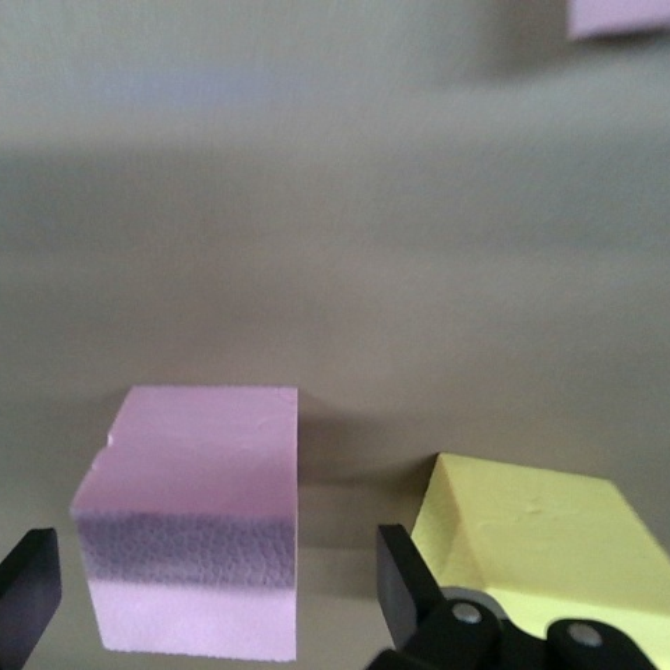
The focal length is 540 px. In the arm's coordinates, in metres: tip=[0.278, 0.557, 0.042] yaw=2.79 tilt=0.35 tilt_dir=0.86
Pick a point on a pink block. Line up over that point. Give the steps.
Pink block: at (193, 521)
Spot straight below the gripper: (220, 533)
Error right in the picture ≈ -0.003 m
Error up in the picture ≈ 0.023 m
Picture right, in the arm's axes = (cos(yaw), sin(yaw)) = (cos(2.79), sin(2.79)) = (-0.939, 0.344)
Picture up, in the arm's axes = (-sin(yaw), cos(yaw)) = (-0.344, -0.939)
Move = error right · picture right + error up · picture up = -0.003 · (-0.939, 0.344) + 0.023 · (-0.344, -0.939) = (-0.005, -0.023) m
Target = tip + move = (0.278, 0.557) + (-0.005, -0.023) = (0.273, 0.534) m
Distance to move = √((-0.005)² + (-0.023)²) = 0.024 m
Lined up before the move (within 0.02 m)? 0.024 ≥ 0.02, so no
